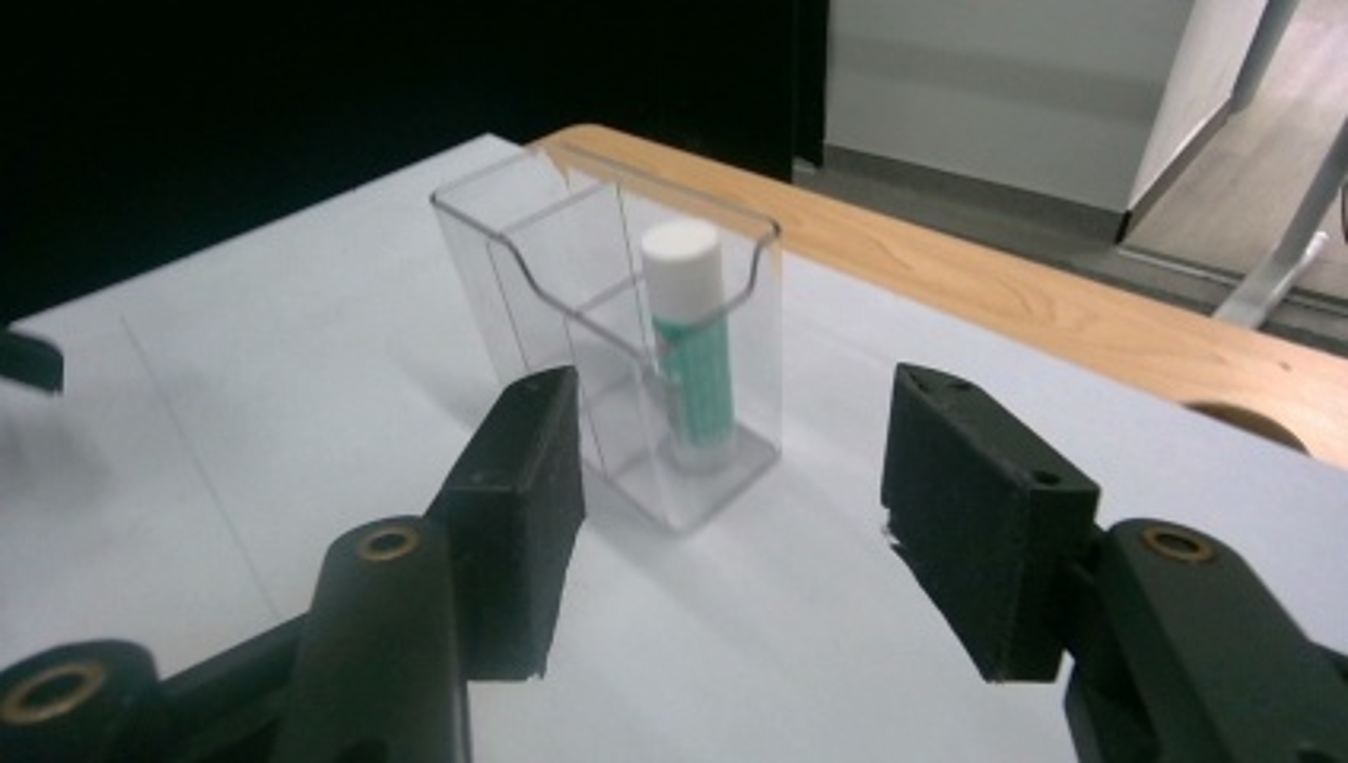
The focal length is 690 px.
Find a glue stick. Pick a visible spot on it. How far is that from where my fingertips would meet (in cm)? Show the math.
Where the fingertips would meet: pixel (727, 434), depth ≈ 11.2 cm
Glue stick: pixel (681, 246), depth ≈ 22.2 cm
Ahead = object depth − fingertip depth = 22.2 − 11.2 = 11.0 cm
Right of the fingertips ≈ -0.6 cm
Down from the fingertips ≈ -5.2 cm
Total distance = √(ahead² + right² + down²) = √(11.0² + (-0.6)² + (-5.2)²) = 12.2 cm
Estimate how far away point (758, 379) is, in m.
0.227
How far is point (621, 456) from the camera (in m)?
0.240
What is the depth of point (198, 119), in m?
0.852
